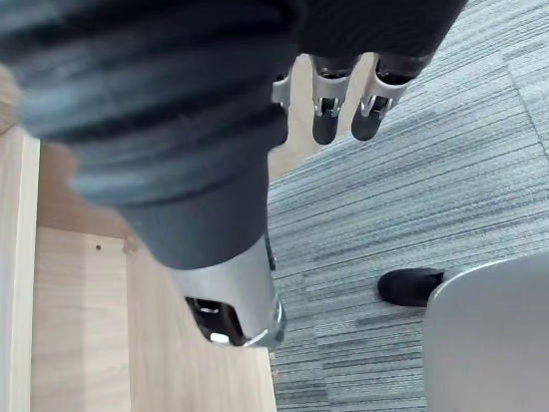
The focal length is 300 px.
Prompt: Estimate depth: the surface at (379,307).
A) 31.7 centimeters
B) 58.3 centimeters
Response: B

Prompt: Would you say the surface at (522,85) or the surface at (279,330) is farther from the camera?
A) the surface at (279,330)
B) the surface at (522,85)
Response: B

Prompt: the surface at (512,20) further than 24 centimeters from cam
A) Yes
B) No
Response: A

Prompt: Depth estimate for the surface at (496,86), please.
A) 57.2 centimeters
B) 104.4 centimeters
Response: A

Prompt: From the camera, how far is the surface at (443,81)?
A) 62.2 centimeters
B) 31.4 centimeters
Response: A

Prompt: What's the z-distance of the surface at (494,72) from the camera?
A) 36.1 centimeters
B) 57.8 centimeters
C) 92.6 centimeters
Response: B

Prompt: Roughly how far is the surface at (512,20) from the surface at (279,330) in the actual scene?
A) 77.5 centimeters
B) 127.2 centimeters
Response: A

